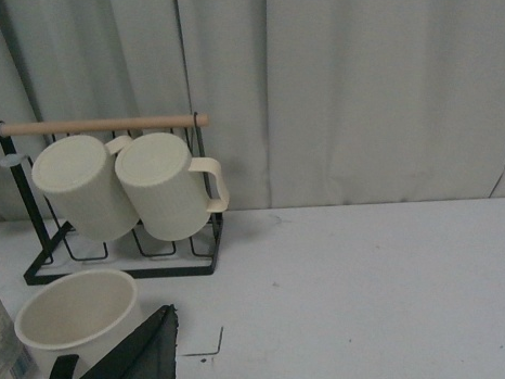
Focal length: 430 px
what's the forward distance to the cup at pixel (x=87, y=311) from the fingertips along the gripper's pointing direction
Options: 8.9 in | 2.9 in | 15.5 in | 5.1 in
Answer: 8.9 in
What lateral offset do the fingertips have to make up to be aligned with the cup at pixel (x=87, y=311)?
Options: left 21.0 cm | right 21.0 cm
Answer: left 21.0 cm
